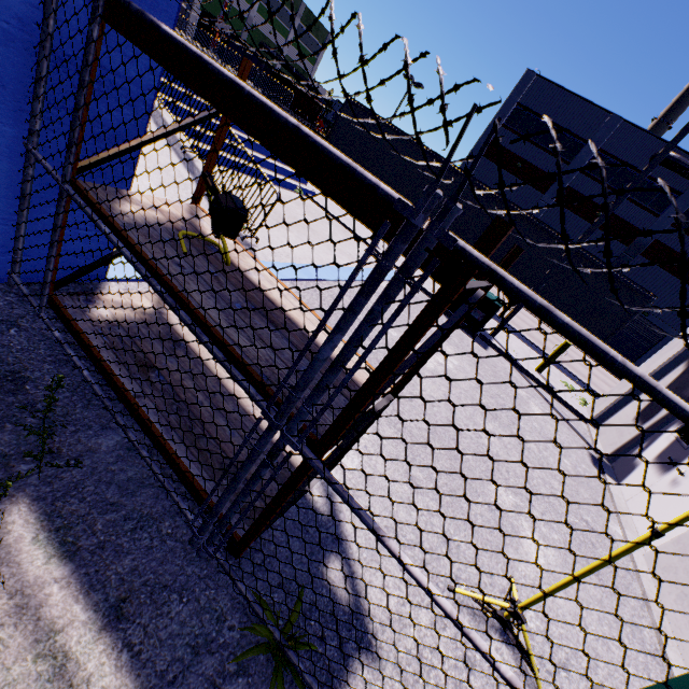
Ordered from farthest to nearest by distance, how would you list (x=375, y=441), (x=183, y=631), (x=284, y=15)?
(x=284, y=15), (x=375, y=441), (x=183, y=631)

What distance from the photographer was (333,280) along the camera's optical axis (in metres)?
7.00

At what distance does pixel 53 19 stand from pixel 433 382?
18.3ft

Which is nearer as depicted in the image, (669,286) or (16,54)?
(16,54)

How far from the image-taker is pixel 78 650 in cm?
148

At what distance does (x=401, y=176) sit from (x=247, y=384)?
53.5 ft

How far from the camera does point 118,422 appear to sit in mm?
2213

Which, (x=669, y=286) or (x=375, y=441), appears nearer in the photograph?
(x=375, y=441)

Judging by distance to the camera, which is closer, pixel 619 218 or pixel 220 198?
pixel 220 198

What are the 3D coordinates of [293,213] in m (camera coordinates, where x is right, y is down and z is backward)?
(-1.39, -3.57, -9.39)

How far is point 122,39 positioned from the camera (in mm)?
2238

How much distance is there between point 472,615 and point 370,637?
40.5 inches

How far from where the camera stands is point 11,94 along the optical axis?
205 centimetres

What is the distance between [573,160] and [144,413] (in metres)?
37.4

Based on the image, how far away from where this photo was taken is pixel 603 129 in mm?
27828

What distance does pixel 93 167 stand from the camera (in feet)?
7.83

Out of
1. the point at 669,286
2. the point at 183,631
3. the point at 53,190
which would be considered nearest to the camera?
the point at 183,631

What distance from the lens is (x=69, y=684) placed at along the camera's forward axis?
1.40m

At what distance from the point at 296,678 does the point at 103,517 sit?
131cm

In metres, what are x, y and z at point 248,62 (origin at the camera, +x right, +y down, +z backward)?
(-0.74, -2.17, -2.65)

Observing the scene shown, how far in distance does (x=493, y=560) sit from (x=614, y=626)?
1576 millimetres

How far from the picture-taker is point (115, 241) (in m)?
1.92

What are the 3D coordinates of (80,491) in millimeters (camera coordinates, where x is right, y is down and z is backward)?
(-1473, 819, -1920)
